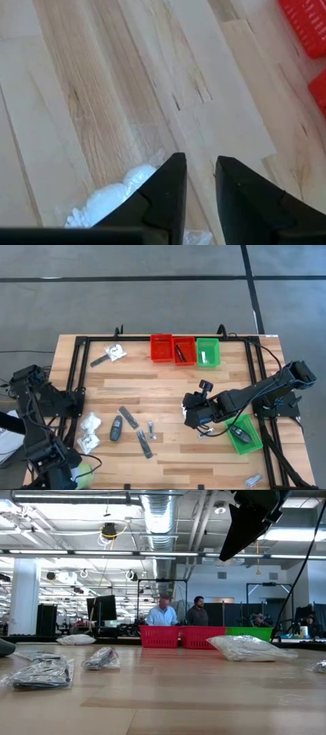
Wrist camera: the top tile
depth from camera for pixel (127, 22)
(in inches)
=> 11.7 inches
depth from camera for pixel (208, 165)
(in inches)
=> 11.0 inches
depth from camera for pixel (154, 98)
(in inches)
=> 11.2 inches
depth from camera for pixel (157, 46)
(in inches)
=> 11.8 inches
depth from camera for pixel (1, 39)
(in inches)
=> 10.2 inches
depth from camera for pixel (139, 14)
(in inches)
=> 11.9 inches
